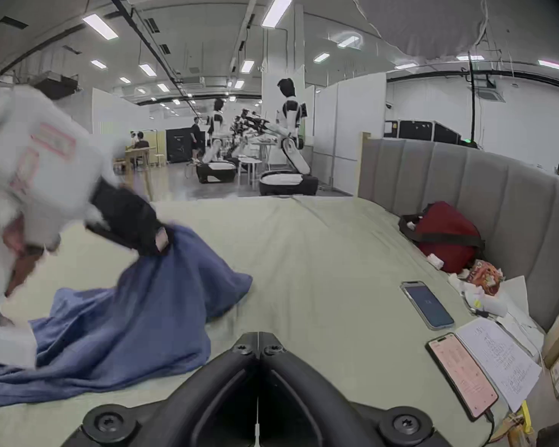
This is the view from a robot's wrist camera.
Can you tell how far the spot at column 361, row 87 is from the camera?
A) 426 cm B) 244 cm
B) 244 cm
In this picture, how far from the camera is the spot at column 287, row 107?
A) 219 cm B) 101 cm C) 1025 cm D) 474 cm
A) 219 cm
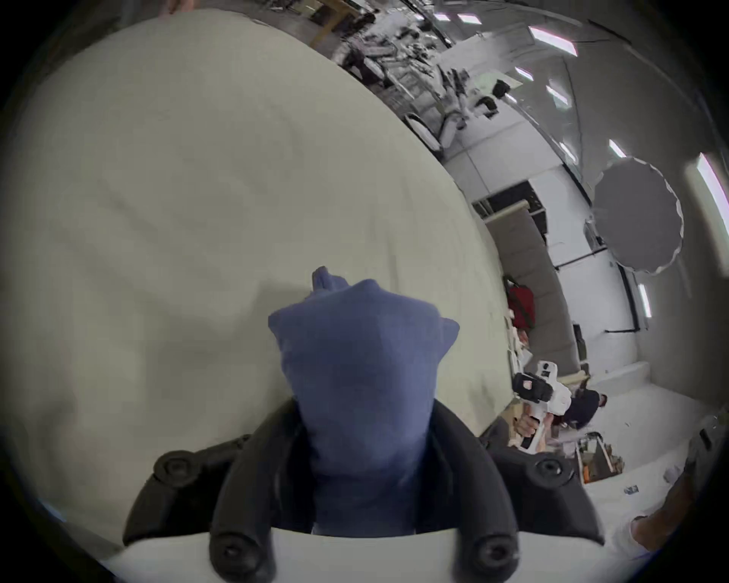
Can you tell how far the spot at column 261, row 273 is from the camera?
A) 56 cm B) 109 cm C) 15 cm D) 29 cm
C) 15 cm
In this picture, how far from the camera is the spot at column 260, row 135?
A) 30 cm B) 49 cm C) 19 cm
C) 19 cm
